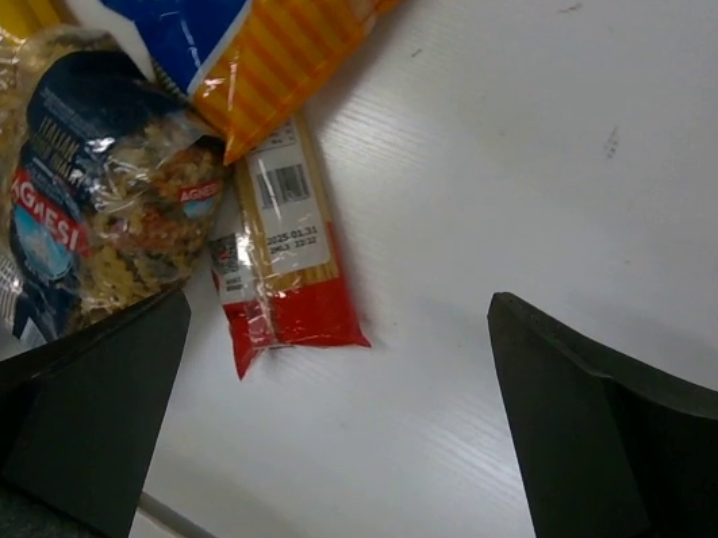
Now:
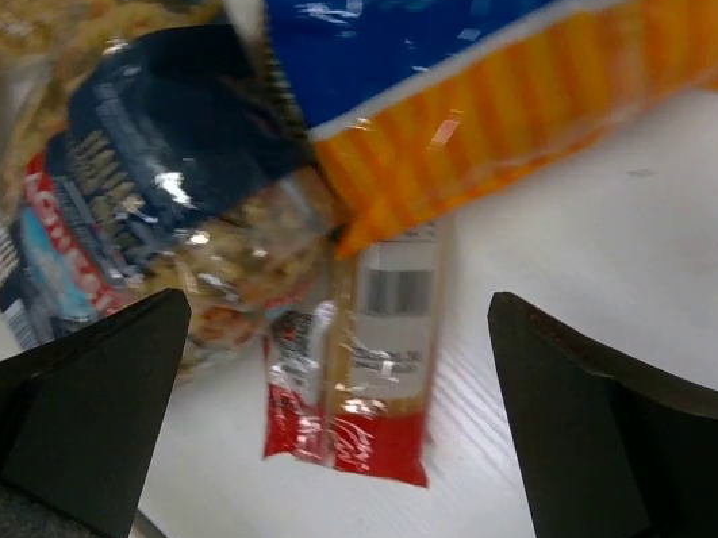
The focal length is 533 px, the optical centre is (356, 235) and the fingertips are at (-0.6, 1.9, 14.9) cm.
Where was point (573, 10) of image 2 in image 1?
out of view
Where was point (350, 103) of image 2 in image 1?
[201, 61]
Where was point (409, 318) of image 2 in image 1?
[297, 202]
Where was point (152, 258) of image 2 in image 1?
[94, 182]
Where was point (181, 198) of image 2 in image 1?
[102, 135]
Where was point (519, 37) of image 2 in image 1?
out of view
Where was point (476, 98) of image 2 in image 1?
[263, 20]
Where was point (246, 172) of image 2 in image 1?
[141, 111]
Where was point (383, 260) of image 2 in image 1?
[264, 164]
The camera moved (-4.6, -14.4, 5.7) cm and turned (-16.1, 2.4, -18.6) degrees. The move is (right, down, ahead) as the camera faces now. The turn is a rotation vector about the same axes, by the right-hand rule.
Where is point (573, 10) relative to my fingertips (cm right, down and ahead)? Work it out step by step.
Same point in image 1: out of view, so can't triangulate
Depth by eye ≈ 14.9 cm
Right of the camera = (x - centre x) * depth / focal length = (573 - 356) * 14.9 / 533 = 6.1 cm
Down from the camera = (y - centre y) * depth / focal length = (10 - 235) * 14.9 / 533 = -6.3 cm
From the fingertips = (right, down, depth) - fingertips = (6.1, -6.3, 14.9) - (-0.6, 1.9, 14.9) = (6.7, -8.2, 0.0) cm
Would closing now pinch that exact spot? no
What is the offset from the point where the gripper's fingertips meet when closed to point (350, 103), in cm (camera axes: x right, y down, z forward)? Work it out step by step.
Same point in image 1: (201, 61)
Lens distortion: small
Without the rotation = (201, 61) rotated by (16.1, -2.4, 18.6) degrees = (251, -183)
Disparity in y = -183 - 103 = -286 px
Pixels from centre = -183 - 235 = -418 px
Depth = (focal length * move down - pixels from centre * move ahead) / disparity = (533 * (-14.4) - (-418) * 5.7) / (-286) = (-7675.2 - (-2382.6)) / (-286) = -5292.6 / (-286) = 18.5 cm
Right of the camera = (x - centre x) * depth / focal length = (350 - 356) * 18.5 / 533 = -0.2 cm
Down from the camera = (y - centre y) * depth / focal length = (103 - 235) * 18.5 / 533 = -4.6 cm
From the fingertips = (right, down, depth) - fingertips = (-0.2, -4.6, 18.5) - (-0.6, 1.9, 14.9) = (0.4, -6.5, 3.6) cm
Would closing now pinch that exact spot? no
